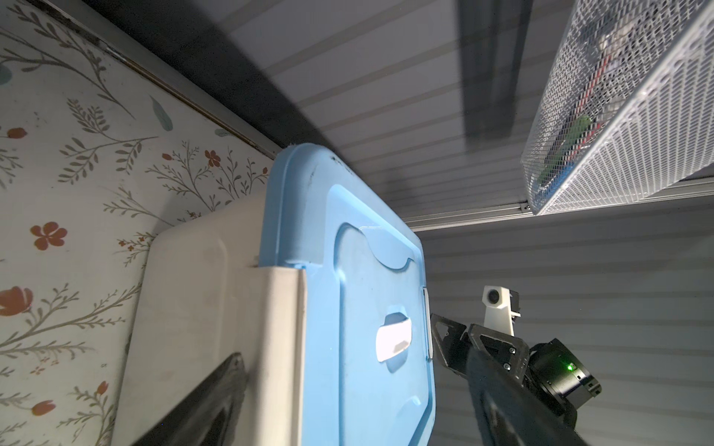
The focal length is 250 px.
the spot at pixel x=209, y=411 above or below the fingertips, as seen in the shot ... below
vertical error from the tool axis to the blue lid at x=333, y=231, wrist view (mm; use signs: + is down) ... -14
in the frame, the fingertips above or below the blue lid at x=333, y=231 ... below
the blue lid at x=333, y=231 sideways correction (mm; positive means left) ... 13
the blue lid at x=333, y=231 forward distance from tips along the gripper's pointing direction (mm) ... 75
